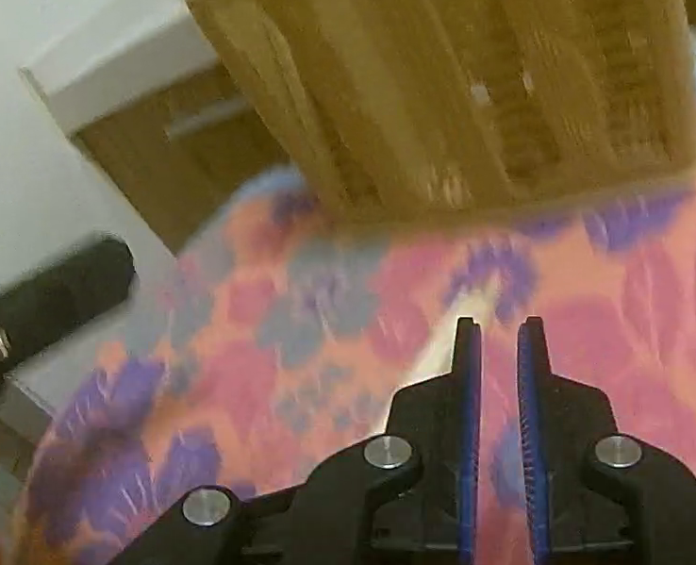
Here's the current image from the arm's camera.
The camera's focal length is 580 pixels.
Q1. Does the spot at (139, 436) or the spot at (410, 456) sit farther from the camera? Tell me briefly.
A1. The spot at (139, 436).

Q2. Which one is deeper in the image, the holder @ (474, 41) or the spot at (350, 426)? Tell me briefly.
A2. The spot at (350, 426) is further.

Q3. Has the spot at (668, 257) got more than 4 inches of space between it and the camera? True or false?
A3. true

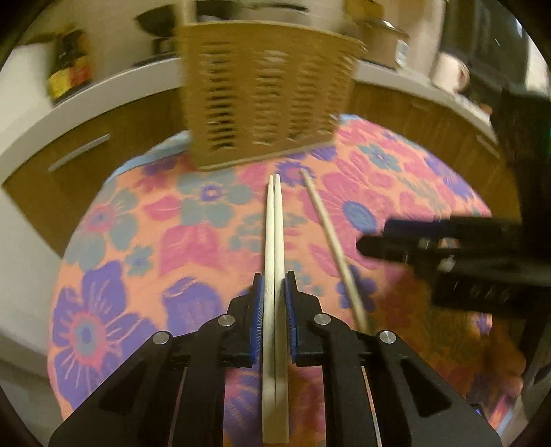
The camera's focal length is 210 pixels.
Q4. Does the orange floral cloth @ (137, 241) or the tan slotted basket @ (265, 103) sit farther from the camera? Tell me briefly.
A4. The tan slotted basket.

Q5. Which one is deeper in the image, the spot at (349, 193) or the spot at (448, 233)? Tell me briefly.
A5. The spot at (349, 193) is further.

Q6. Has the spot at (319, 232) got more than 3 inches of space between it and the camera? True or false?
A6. true

